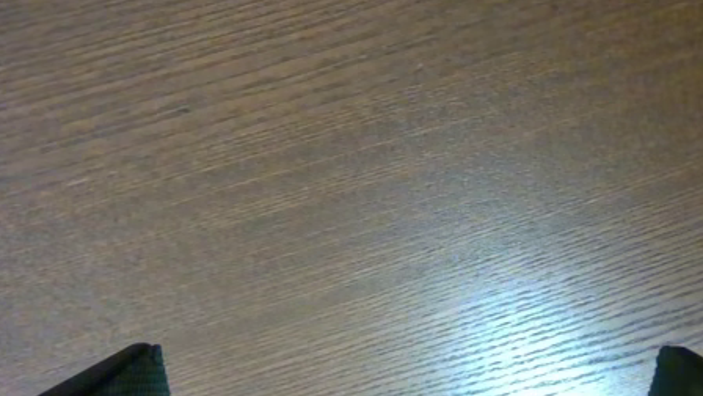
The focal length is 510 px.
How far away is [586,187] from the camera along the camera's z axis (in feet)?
0.74

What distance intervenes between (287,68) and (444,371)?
0.16m

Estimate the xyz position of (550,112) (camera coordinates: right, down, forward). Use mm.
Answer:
(88, -38, 216)

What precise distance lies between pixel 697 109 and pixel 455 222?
0.411 ft

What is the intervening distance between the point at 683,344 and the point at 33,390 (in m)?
0.31

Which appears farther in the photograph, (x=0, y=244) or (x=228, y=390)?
(x=228, y=390)

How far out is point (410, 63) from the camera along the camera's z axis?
20.7 centimetres

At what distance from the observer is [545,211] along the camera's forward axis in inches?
8.95

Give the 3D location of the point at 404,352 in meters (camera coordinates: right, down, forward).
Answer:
(0.025, 0.073, 0.240)

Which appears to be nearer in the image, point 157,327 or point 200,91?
point 200,91

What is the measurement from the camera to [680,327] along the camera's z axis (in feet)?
0.81

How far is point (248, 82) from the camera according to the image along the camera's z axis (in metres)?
0.21

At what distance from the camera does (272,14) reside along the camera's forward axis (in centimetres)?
20.0

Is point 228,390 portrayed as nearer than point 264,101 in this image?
No

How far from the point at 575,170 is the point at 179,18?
7.00 inches

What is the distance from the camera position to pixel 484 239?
22.9 cm

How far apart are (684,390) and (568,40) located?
168 mm

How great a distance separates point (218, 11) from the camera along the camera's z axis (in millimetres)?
199

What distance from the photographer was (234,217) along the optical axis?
219 millimetres

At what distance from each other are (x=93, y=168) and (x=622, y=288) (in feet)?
0.80

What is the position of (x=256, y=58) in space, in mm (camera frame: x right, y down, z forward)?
(-37, -55, 204)
